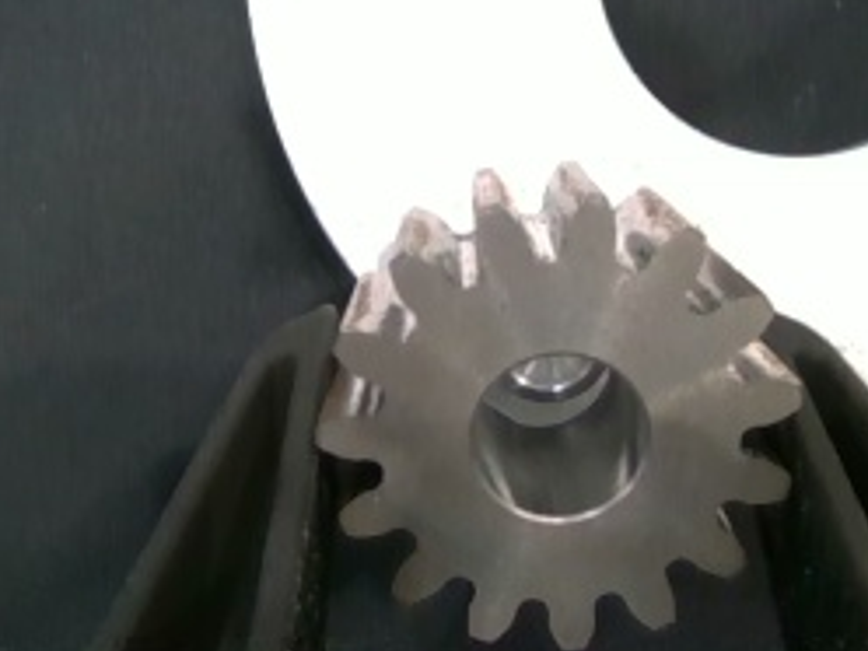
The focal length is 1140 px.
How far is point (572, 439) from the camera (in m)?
0.111
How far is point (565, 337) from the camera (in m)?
0.097
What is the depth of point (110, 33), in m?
0.149
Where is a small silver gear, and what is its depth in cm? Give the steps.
Pixel: (565, 495)
Edge pixels: (349, 312), (747, 502)
Apparent size = √((747 - 349)² + (502 - 312)²) = 441 px
Real size ≈ 3.9 cm
Depth = focal length · real size / apparent size = 1140 · 3.9 / 441 = 10.1 cm
